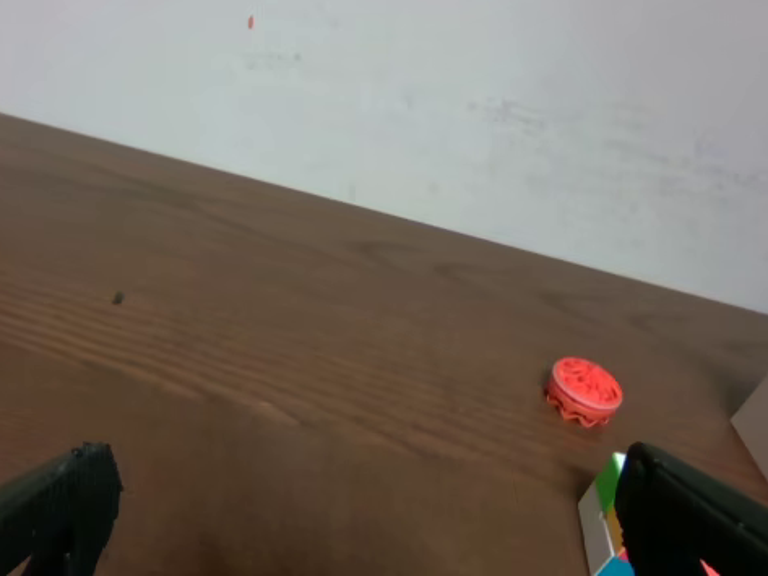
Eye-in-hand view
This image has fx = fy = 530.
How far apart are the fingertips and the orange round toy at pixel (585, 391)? Looks like 32.7 centimetres.
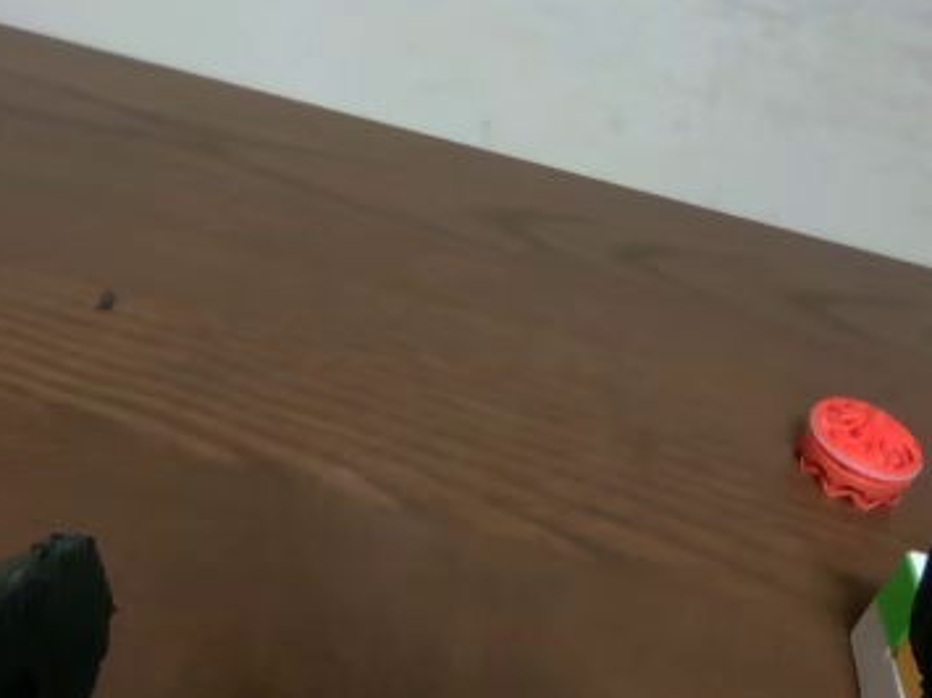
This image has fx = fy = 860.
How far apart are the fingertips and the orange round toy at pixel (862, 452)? Looks like 32.7 centimetres.
